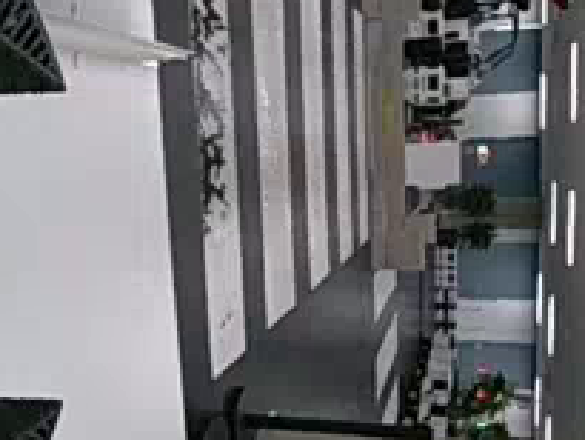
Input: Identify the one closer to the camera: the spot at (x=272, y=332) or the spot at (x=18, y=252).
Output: The spot at (x=18, y=252)
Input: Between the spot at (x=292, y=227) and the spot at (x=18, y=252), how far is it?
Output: Approximately 3.32 metres
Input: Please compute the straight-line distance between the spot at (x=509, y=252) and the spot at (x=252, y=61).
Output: Approximately 11.32 metres
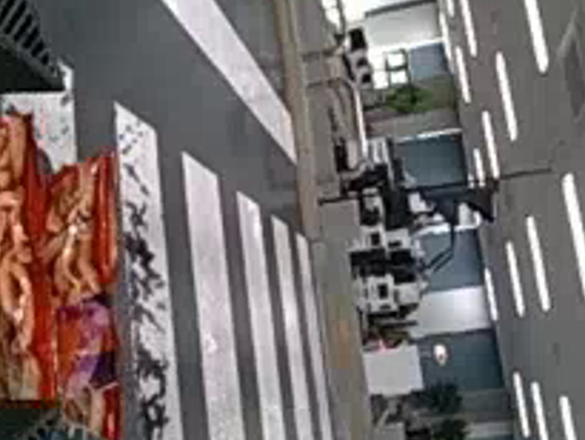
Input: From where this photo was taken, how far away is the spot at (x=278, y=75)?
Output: Approximately 6.39 metres
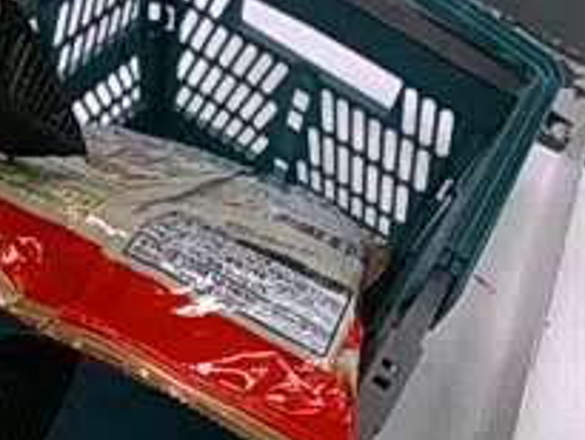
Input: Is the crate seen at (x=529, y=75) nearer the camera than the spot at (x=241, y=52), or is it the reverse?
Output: The crate seen at (x=529, y=75)
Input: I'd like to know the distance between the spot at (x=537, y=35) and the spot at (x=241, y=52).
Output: Approximately 1.76 metres
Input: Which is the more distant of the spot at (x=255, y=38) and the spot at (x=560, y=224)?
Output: The spot at (x=560, y=224)
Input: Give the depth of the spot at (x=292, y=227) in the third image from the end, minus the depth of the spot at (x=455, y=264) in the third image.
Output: 3.58 metres
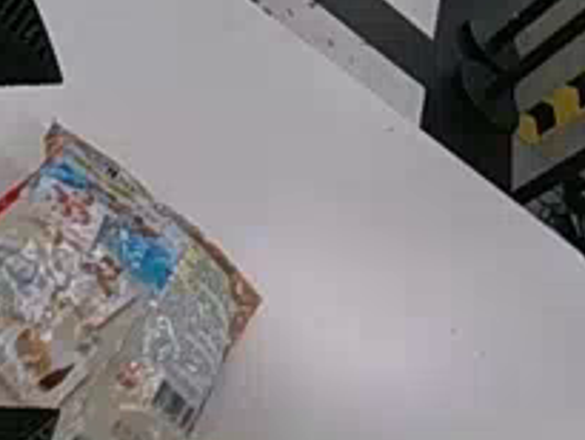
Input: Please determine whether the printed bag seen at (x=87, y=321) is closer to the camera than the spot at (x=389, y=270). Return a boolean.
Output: True
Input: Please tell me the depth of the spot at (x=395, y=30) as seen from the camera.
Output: Approximately 2.33 metres
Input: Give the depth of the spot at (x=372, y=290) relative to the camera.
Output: Approximately 0.50 metres
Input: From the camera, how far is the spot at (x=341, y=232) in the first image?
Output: Approximately 5.08 metres
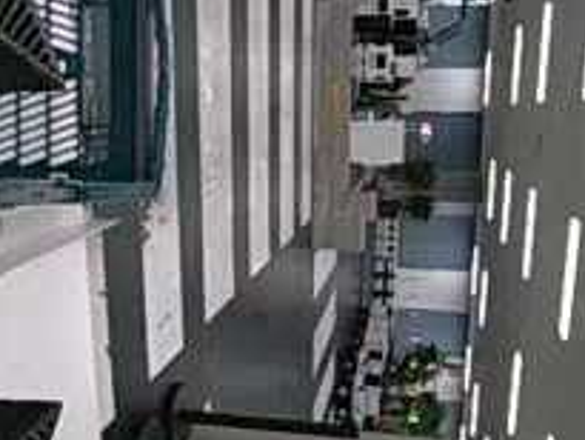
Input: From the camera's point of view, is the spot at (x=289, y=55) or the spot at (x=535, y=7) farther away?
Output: The spot at (x=535, y=7)
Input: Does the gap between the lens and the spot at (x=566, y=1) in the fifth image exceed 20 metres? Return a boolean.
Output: False
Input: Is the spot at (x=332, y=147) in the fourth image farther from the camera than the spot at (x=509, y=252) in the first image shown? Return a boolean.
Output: False
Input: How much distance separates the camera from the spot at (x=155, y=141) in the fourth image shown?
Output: Approximately 0.44 metres
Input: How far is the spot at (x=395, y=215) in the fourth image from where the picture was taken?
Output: Approximately 0.56 metres
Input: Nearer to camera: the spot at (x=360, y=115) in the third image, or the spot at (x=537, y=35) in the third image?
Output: The spot at (x=360, y=115) in the third image
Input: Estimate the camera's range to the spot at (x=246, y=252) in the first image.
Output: Approximately 3.00 metres
